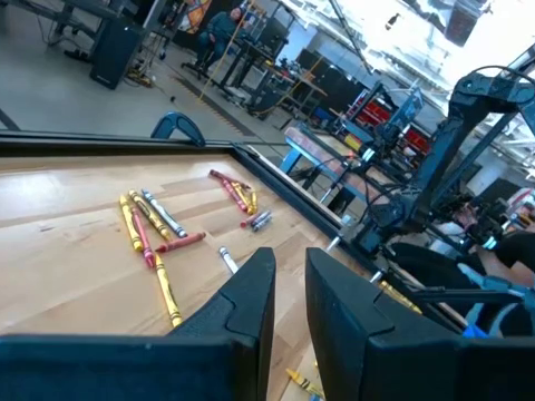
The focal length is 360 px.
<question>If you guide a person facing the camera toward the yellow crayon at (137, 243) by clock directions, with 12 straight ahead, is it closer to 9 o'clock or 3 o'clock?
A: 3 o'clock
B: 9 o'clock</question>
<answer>A</answer>
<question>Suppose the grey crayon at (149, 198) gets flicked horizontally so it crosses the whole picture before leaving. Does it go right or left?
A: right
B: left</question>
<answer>A</answer>
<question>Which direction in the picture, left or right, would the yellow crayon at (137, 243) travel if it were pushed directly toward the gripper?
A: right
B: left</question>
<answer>A</answer>
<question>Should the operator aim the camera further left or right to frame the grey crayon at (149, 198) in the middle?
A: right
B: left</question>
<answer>B</answer>
